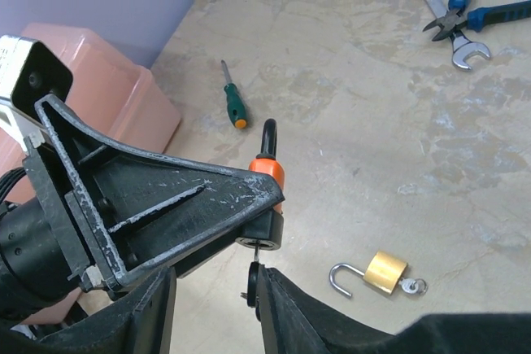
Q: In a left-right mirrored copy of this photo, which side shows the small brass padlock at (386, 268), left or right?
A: left
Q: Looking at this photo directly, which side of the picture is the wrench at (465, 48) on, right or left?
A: right
